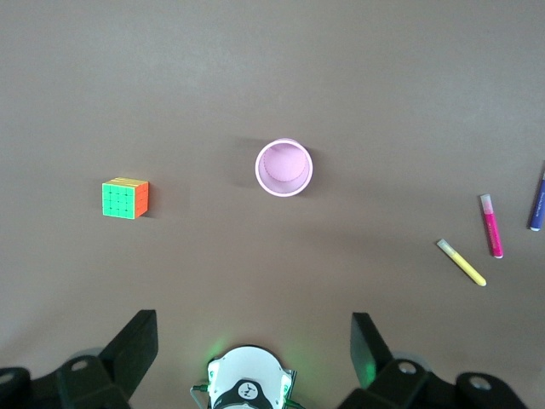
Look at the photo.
**Question:** How far away does point (191, 309) sit from the point where this was shot?
A: 709 millimeters B: 1522 millimeters C: 1039 millimeters
**Answer:** A: 709 millimeters

**Question:** the camera and the pink marker @ (490, 225) less than 330 millimeters apart?
A: No B: Yes
**Answer:** A: No

**Question:** Work out how far the pink cup @ (284, 168) is from the camera's viewpoint.
A: 322 millimeters B: 613 millimeters C: 170 millimeters
**Answer:** B: 613 millimeters

